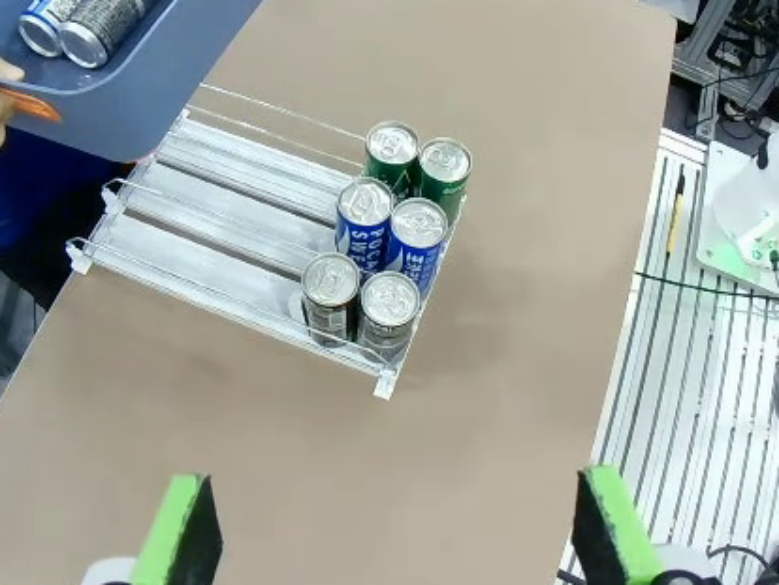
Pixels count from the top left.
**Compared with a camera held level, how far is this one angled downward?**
65°

